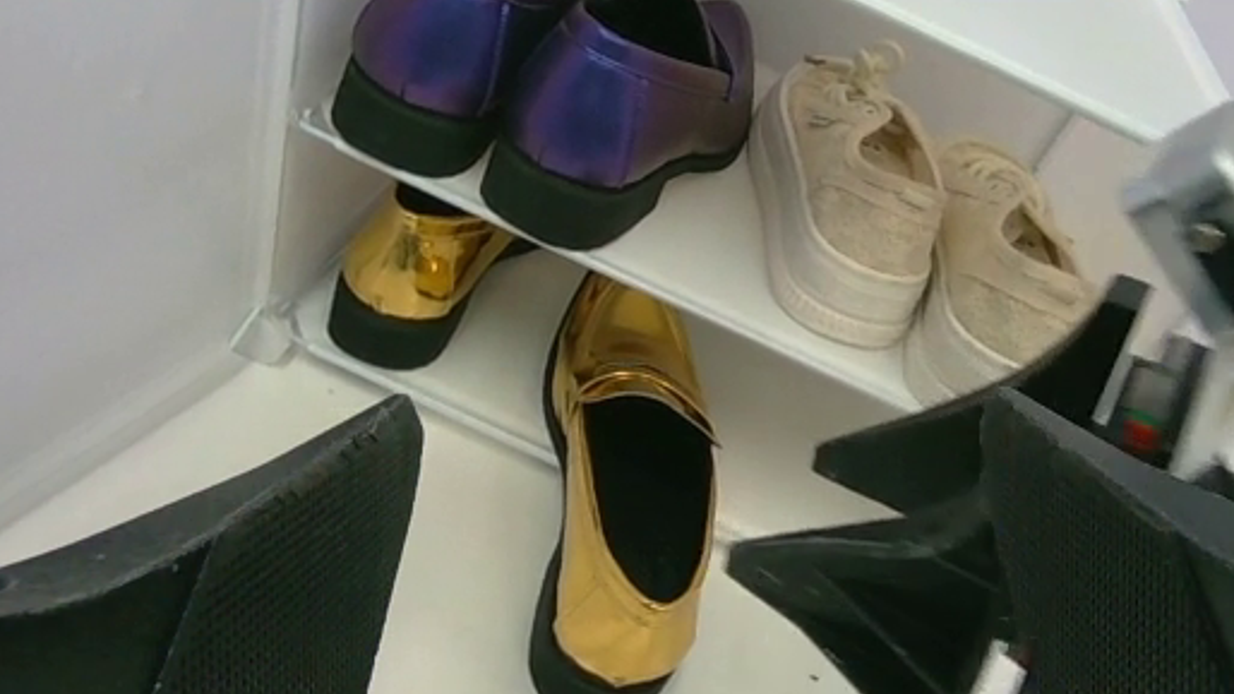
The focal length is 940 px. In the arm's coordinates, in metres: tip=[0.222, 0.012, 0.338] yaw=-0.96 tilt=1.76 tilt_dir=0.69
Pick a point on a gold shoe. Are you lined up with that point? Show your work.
Gold shoe: pixel (625, 493)
Going straight down, the gripper lands at: (674, 453)
Error right in the picture ≈ 0.049 m, after correcting for the viewing angle (in raw pixels, the point is left of the landing spot)
Error up in the picture ≈ 0.184 m, after correcting for the viewing angle (in raw pixels, the point is below the landing spot)
Picture right, in the arm's axes = (cos(yaw), sin(yaw)) = (cos(-0.96), sin(-0.96)) = (0.574, -0.819)
Picture up, in the arm's axes = (-sin(yaw), cos(yaw)) = (0.819, 0.574)
Move = error right × picture right + error up × picture up = 0.049 × (0.574, -0.819) + 0.184 × (0.819, 0.574) = (0.179, 0.065) m
Target = tip + move = (0.222, 0.012) + (0.179, 0.065) = (0.401, 0.077) m
Length of the move = √(0.179² + 0.065²) = 0.190 m
Lined up (within 0.02 m)? 0.190 ≥ 0.02, so no
